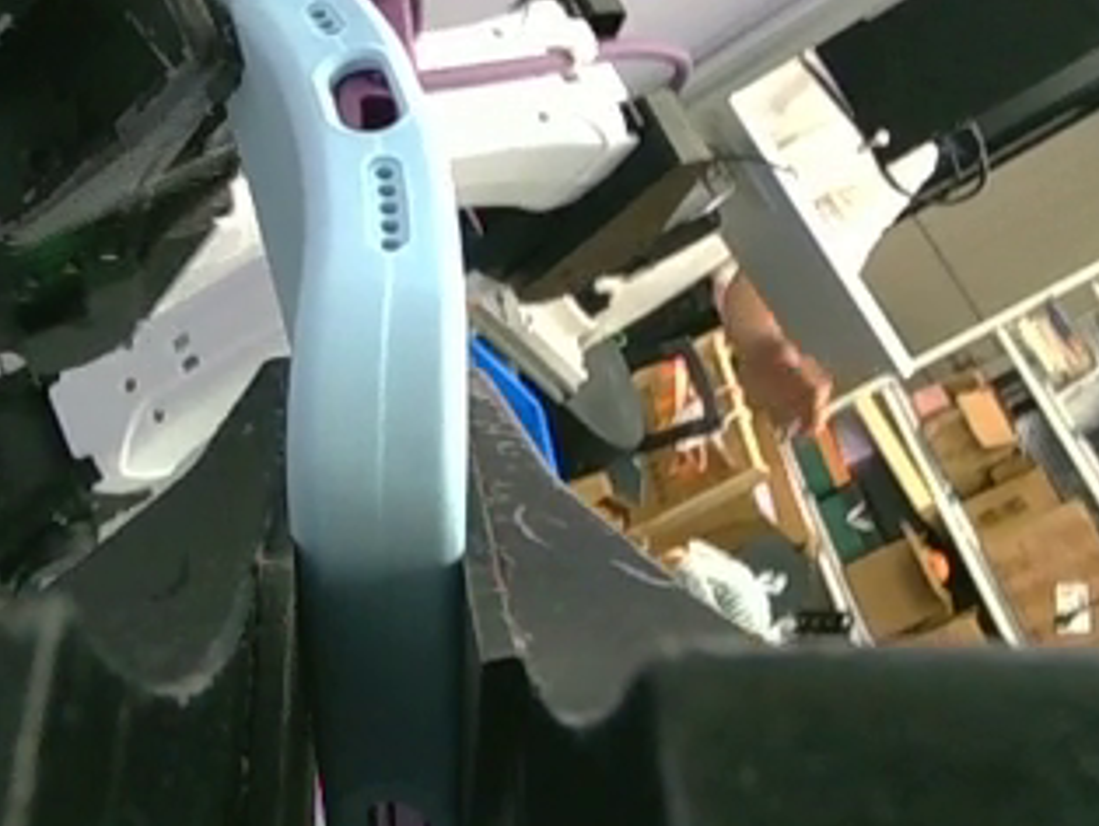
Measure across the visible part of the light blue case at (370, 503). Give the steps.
Real span ≈ 1.2 cm
Edge pixels: (291, 514), (465, 490)
Span in the image = sqrt((465 - 291)^2 + (514 - 490)^2) = 176 px
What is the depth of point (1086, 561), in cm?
363.3
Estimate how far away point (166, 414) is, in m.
0.570
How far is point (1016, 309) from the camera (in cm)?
399.5
